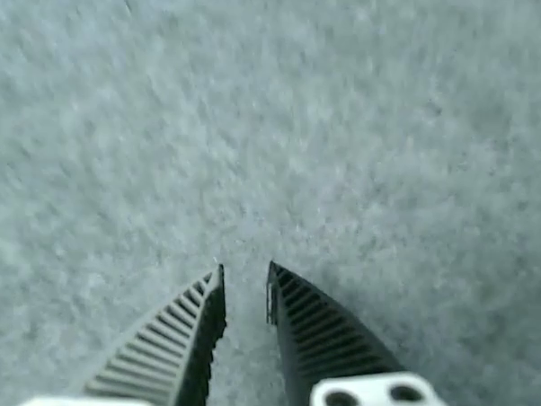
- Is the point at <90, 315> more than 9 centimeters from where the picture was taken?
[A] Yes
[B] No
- [A]
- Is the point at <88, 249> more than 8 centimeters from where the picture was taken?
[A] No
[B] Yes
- [B]
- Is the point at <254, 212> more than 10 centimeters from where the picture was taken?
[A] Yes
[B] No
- [A]
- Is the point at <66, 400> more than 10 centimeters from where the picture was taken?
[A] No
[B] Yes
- [A]
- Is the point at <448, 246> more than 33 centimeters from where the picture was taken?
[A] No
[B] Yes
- [A]
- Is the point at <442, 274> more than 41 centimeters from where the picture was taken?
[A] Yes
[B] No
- [B]
